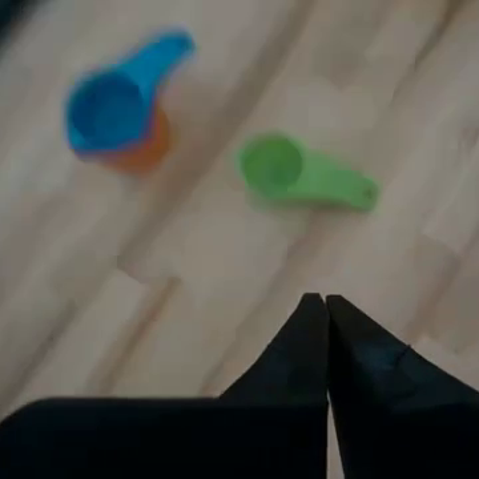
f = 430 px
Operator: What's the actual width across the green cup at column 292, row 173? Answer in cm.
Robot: Around 5.0 cm across.
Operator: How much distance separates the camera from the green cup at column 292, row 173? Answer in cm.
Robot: Roughly 39.4 cm.
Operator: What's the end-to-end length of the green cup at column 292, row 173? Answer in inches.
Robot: Estimated 5.1 in.
